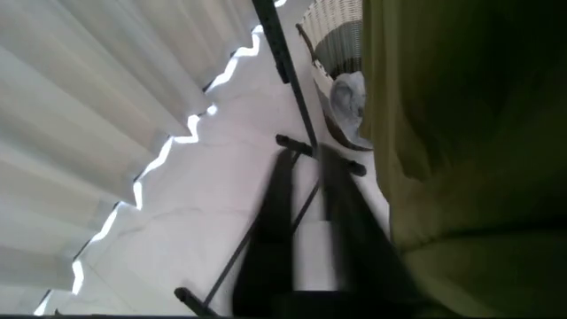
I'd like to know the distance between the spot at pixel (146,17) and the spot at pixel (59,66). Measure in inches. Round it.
14

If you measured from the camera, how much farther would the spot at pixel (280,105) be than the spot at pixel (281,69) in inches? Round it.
23

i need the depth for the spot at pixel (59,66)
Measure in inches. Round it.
37

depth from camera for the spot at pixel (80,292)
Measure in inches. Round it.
46

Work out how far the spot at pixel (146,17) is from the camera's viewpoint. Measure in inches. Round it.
42

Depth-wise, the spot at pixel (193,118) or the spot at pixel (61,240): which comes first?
spot at pixel (61,240)

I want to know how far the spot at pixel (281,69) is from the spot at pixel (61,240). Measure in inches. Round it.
45

